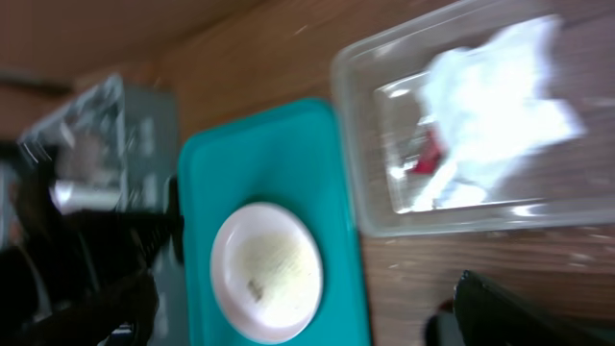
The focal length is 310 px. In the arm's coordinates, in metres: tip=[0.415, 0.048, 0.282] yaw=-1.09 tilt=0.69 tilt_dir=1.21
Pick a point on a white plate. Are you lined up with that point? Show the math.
White plate: at (261, 226)
Where the gripper would land if it went straight down: (429, 218)
Error right in the image ~ -0.232 m
Error up in the image ~ -0.023 m
Image right, in the arm's axes = (cos(yaw), sin(yaw)) = (cos(-1.09), sin(-1.09)) = (0.462, -0.887)
Image up, in the arm's axes = (-sin(yaw), cos(yaw)) = (0.887, 0.462)
Move = error right * image right + error up * image up = -0.232 * (0.462, -0.887) + (-0.023) * (0.887, 0.462) = (-0.128, 0.195) m
Goal = tip + move = (0.415, 0.048) + (-0.128, 0.195) = (0.287, 0.243) m
Length of the move = sqrt((-0.128)**2 + 0.195**2) = 0.233 m
Lined up (within 0.02 m)? 0.233 >= 0.02, so no
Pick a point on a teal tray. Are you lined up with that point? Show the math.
Teal tray: at (265, 159)
Where the gripper would land if it went straight down: (429, 218)
Error right in the image ~ -0.229 m
Error up in the image ~ 0.077 m
Image right, in the arm's axes = (cos(yaw), sin(yaw)) = (cos(-1.09), sin(-1.09)) = (0.462, -0.887)
Image up, in the arm's axes = (-sin(yaw), cos(yaw)) = (0.887, 0.462)
Move = error right * image right + error up * image up = -0.229 * (0.462, -0.887) + 0.077 * (0.887, 0.462) = (-0.037, 0.239) m
Goal = tip + move = (0.415, 0.048) + (-0.037, 0.239) = (0.378, 0.287) m
Length of the move = sqrt((-0.037)**2 + 0.239**2) = 0.242 m
Lined up (within 0.02 m)? 0.242 >= 0.02, so no
